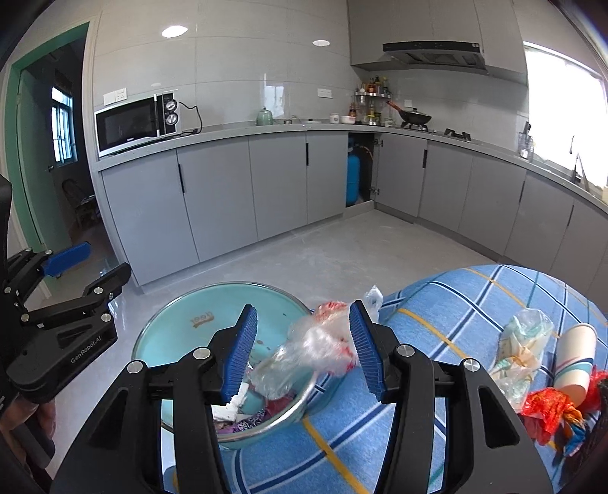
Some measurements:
Q: Would you say the spot at pixel (214, 210) is behind the spot at pixel (148, 137), depth-wise, from the camera's view?
A: Yes.
Q: Identify the one closer to the camera: the spot at pixel (269, 132) or the spot at pixel (431, 229).
A: The spot at pixel (269, 132).
Q: What distance is there between the spot at pixel (431, 229) and the spot at pixel (269, 132)?
A: Approximately 1.48 m.
Q: I'm trying to tell which is farther from the camera, the spot at pixel (163, 255) or the spot at pixel (284, 120).
A: The spot at pixel (284, 120).
Q: how far apart the spot at pixel (163, 255) and the spot at pixel (425, 129)
A: Approximately 2.19 m.
